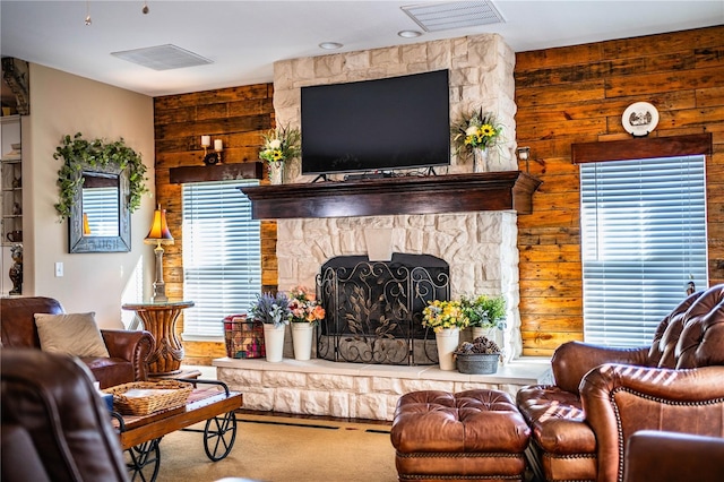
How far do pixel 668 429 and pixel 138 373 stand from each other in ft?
11.5

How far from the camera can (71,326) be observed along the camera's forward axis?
5.03 m

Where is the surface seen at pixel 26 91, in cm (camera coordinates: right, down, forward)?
(-269, -120, 588)

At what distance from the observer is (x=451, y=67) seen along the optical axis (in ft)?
18.1

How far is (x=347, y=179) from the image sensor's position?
5766mm

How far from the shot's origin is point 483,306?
17.1 ft

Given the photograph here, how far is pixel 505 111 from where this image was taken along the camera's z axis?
5.59m

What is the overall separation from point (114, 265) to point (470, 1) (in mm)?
4042

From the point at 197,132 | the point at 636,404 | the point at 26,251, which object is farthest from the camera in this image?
the point at 197,132

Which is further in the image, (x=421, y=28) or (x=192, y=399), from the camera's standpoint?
(x=421, y=28)

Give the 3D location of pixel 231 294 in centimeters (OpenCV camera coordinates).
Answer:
(-125, 52, 704)

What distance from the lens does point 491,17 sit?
4949mm

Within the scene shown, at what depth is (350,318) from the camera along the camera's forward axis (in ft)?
18.9

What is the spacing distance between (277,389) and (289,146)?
6.41ft

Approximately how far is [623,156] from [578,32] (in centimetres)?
98

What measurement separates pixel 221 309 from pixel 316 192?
1967 millimetres

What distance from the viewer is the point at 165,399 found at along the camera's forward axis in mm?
3621

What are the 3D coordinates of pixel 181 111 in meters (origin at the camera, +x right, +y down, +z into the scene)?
(-1.78, -1.28, 7.23)

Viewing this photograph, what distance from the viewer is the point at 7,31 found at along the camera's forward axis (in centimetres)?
505

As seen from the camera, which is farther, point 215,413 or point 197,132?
point 197,132

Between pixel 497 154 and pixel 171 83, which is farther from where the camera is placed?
pixel 171 83

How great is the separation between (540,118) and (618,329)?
1743 millimetres

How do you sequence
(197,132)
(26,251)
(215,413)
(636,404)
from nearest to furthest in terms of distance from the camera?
1. (636,404)
2. (215,413)
3. (26,251)
4. (197,132)
